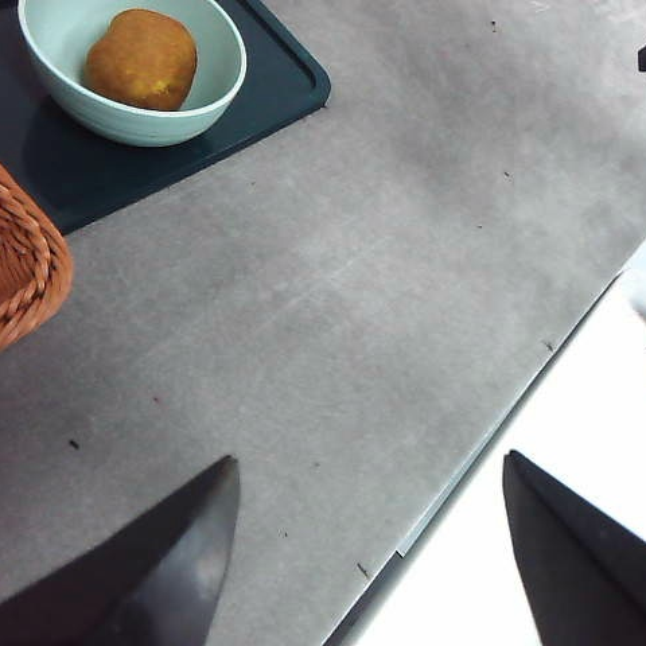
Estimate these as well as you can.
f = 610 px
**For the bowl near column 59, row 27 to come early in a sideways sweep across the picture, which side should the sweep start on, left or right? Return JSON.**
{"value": "left"}

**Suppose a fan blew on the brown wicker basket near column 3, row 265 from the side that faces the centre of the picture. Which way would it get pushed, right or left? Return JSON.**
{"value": "left"}

